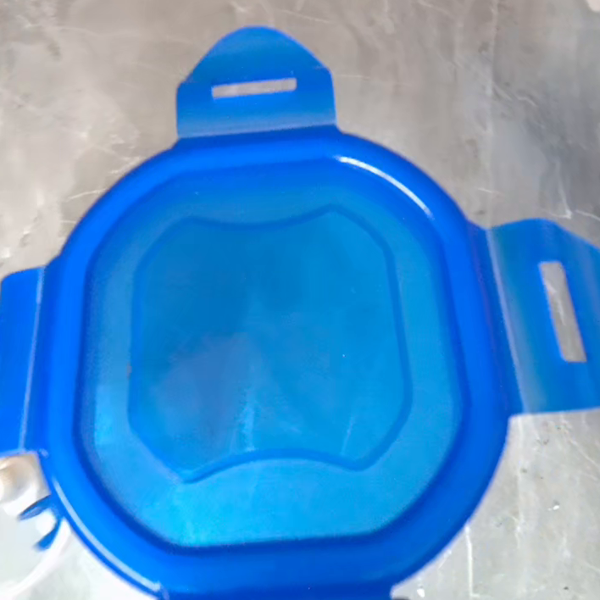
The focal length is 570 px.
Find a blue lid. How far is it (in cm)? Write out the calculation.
Location: (270, 355)
Endpoints: (108, 563), (442, 192)
Apparent size = sqrt((442 - 108)^2 + (563 - 192)^2) = 499 px
Real size ≈ 8.0 cm
Depth = focal length * real size / apparent size = 570 * 8.0 / 499 = 9.1 cm
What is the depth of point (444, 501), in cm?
8.7
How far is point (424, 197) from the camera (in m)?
0.104
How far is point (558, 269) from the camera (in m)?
0.101
